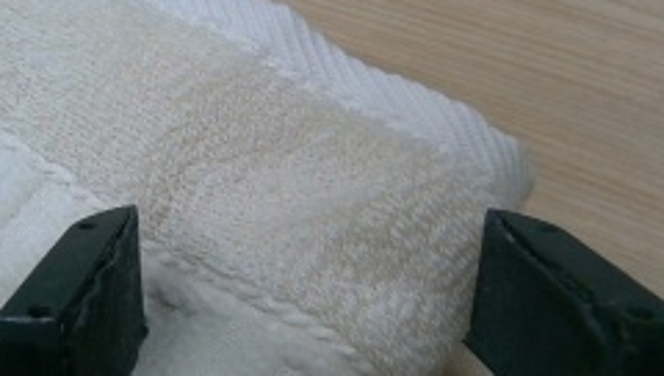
distance the point at 316,252 and the point at 45,167
Answer in cm.
The distance separating the point at 316,252 and the point at 45,167 is roughly 5.5 cm.
Let me know the depth of the point at 316,252. Answer in cm.
The estimated depth of the point at 316,252 from the camera is 9.5 cm.
Report the depth value at the point at 134,45. Answer in cm.
Looking through the camera, the point at 134,45 is about 12.8 cm away.
Does the point at 452,371 lie beyond 5 cm of the camera? Return a boolean.
true
which one closer to camera, the point at 374,15 or the point at 242,53?
Of the point at 374,15 and the point at 242,53, the shallower in depth is the point at 242,53.
